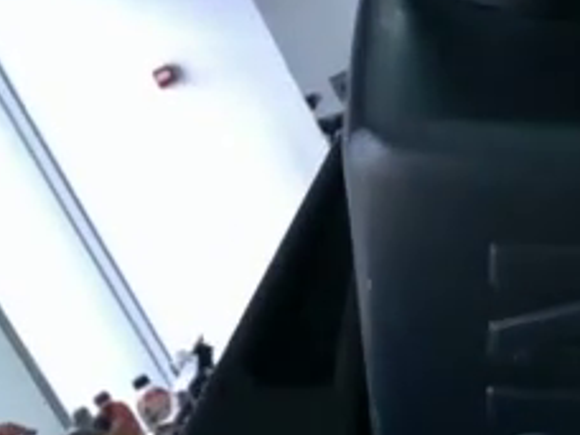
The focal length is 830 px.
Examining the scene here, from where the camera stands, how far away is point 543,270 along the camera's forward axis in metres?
0.058

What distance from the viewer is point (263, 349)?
8.3 cm

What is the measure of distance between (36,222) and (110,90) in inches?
23.88

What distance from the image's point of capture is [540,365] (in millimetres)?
63

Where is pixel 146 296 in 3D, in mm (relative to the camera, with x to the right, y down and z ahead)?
(-569, 328, 3723)

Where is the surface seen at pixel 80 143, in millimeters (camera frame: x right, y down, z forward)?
(-832, -306, 3693)

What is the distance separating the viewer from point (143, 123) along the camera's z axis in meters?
3.702

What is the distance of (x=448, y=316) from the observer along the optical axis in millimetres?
62

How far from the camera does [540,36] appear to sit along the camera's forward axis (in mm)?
61

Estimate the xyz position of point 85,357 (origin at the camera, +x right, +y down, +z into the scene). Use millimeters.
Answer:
(-785, 557, 3635)

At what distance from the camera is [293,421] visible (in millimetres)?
76

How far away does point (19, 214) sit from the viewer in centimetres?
362.9

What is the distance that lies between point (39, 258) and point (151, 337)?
1.765 feet

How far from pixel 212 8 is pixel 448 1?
12.330 feet

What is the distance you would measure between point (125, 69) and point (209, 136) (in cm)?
43.4

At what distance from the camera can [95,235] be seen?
369.4cm

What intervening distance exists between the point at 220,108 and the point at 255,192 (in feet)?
1.282

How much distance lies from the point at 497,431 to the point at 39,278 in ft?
12.125
